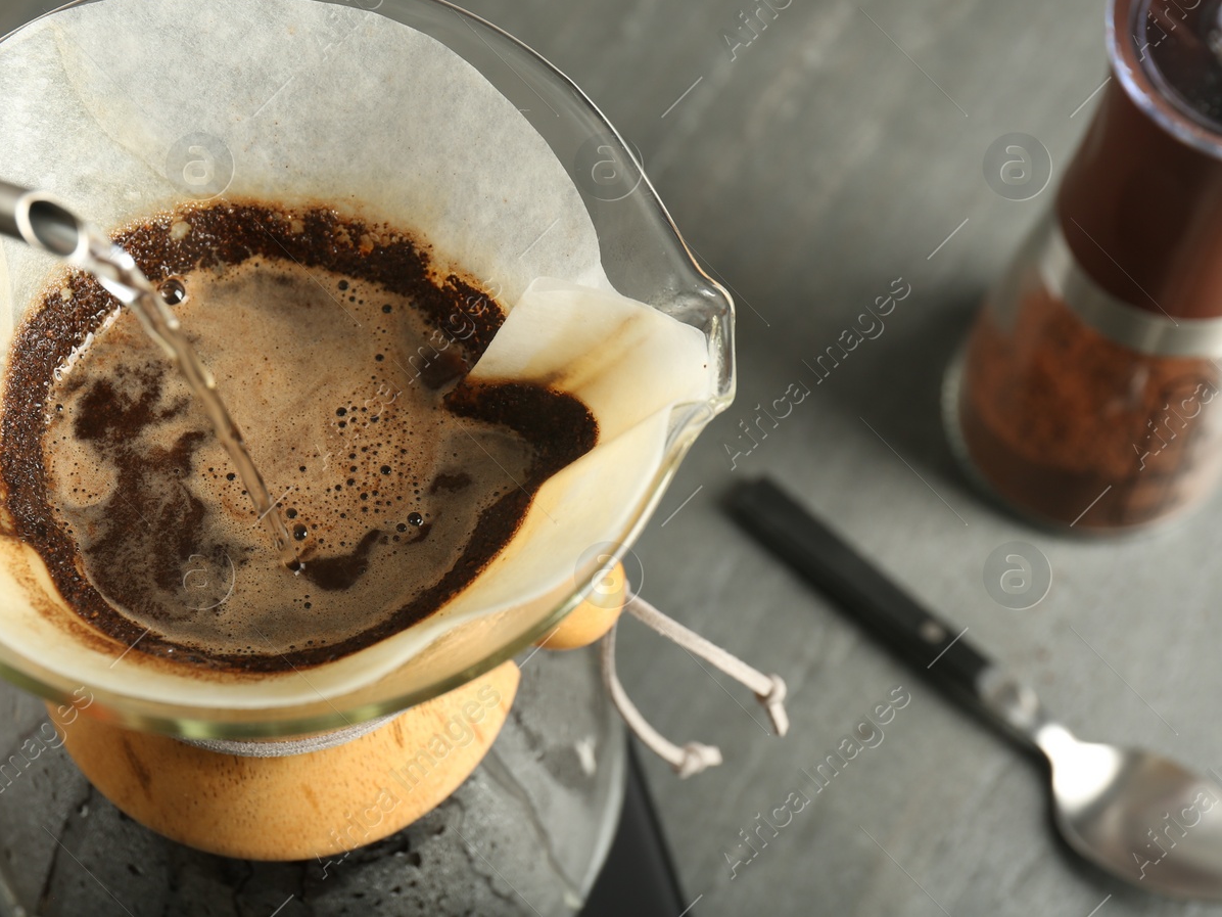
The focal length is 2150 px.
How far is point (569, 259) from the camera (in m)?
0.34
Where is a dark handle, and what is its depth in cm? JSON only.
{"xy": [859, 589], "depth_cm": 47.0}
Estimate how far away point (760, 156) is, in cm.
51.7
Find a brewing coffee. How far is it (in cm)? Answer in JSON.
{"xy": [307, 420], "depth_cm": 35.6}
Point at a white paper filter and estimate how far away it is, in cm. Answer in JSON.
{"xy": [278, 148], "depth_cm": 35.9}
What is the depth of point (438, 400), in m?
0.36
